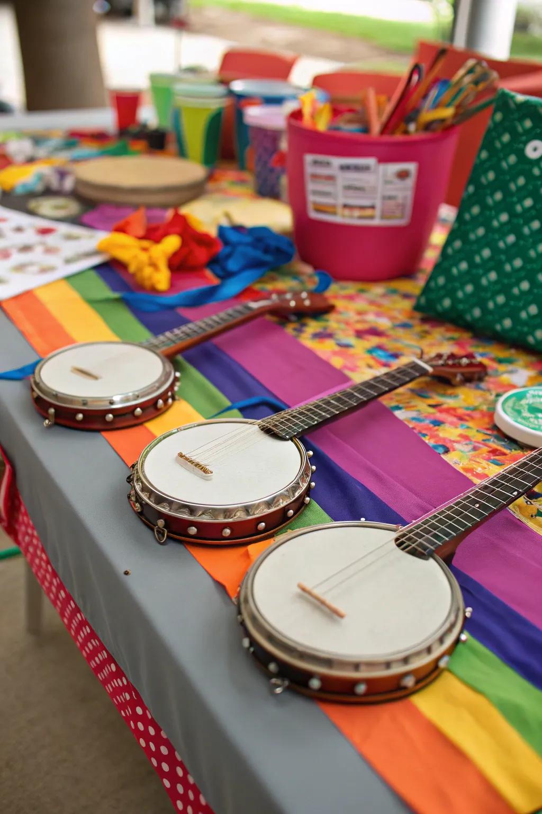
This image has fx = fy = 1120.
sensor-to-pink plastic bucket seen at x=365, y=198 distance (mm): 1253
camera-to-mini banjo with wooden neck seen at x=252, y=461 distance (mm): 940
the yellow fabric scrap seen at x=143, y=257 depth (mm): 1276
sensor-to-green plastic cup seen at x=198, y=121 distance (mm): 1566
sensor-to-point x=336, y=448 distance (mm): 1015
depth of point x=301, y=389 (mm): 1094
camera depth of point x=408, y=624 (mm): 819
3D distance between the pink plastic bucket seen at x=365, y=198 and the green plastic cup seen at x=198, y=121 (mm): 411
